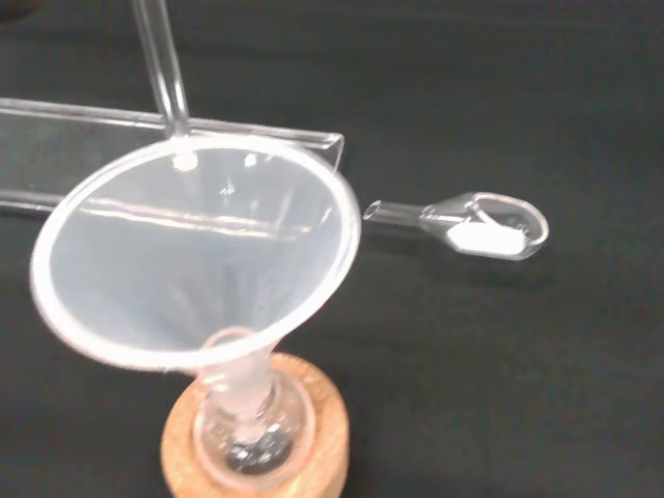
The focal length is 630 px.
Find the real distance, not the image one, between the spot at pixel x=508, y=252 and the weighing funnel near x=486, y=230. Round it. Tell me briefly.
Around 2 centimetres, point to point.

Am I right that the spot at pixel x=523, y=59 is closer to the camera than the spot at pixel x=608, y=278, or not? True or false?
false

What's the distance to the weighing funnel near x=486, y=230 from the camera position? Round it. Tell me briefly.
That's 37 centimetres.

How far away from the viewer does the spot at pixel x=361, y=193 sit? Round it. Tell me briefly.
Around 42 centimetres.

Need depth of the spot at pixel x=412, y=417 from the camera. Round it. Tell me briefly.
I'd say 31 centimetres.

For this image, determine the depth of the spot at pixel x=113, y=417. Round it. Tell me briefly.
31 centimetres, roughly.

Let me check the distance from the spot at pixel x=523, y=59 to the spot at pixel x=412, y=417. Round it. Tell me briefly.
I get 34 centimetres.

